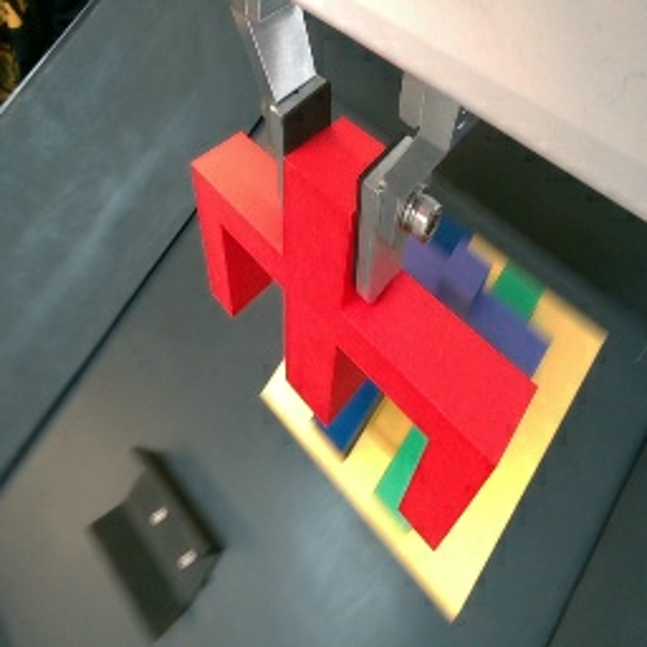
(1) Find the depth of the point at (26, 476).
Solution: Around 49.1 centimeters
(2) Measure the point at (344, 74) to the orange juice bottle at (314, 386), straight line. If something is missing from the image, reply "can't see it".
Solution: can't see it
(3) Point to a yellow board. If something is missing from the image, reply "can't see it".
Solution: (569, 380)
